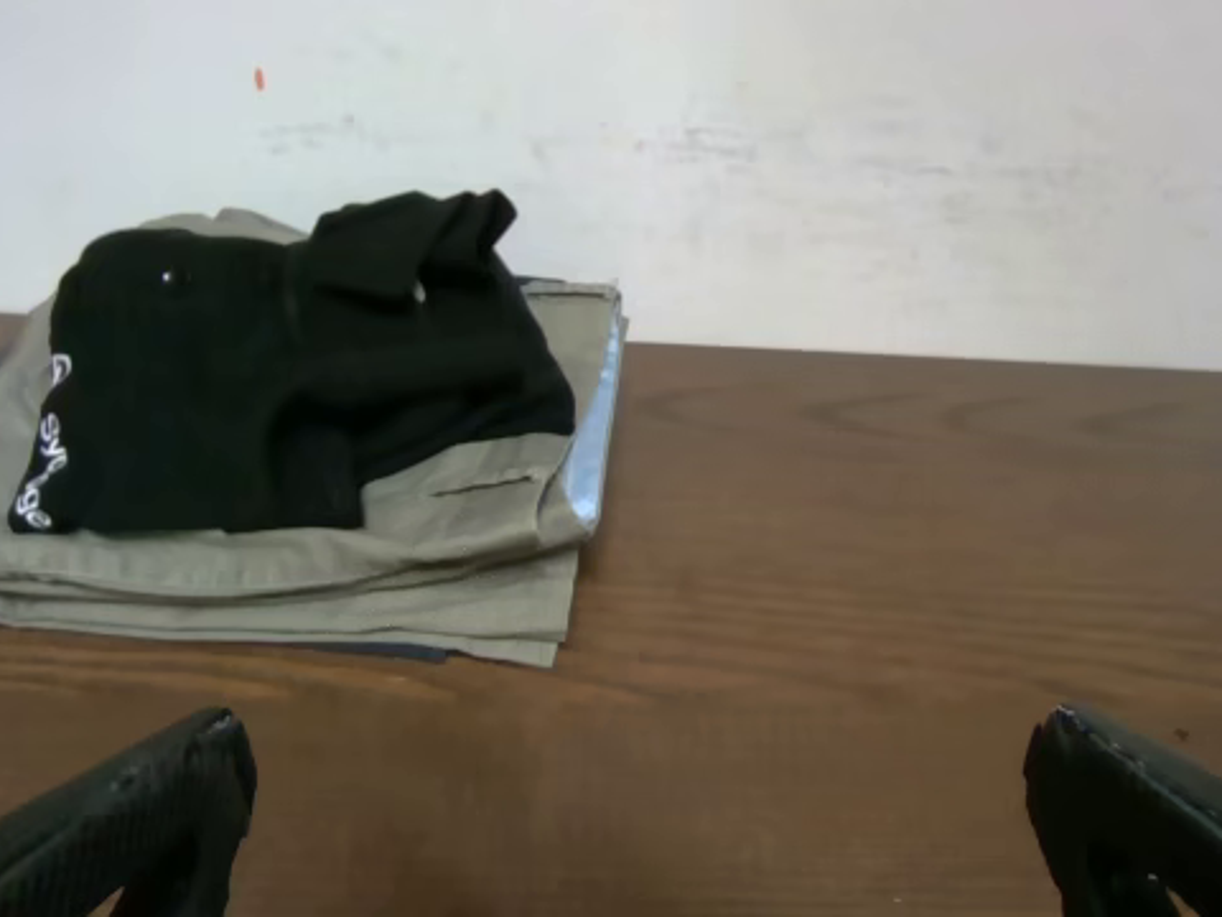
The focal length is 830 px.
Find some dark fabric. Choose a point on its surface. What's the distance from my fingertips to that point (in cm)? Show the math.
Where the fingertips would meet: at (637, 753), depth: about 9.5 cm
Dark fabric: at (273, 370), depth: about 33.6 cm
Forward = object depth - fingertip depth = 33.6 - 9.5 = 24.1 cm
Right of the fingertips: about -15.1 cm
Down from the fingertips: about -7.0 cm
Distance = sqrt(forward^2 + right^2 + down^2) = sqrt(24.1^2 + (-15.1)^2 + (-7.0)^2) = 29.3 cm
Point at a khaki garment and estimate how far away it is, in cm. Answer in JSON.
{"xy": [449, 576], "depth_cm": 32.4}
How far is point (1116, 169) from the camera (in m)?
0.559
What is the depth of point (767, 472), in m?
0.472
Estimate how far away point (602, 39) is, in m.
0.502
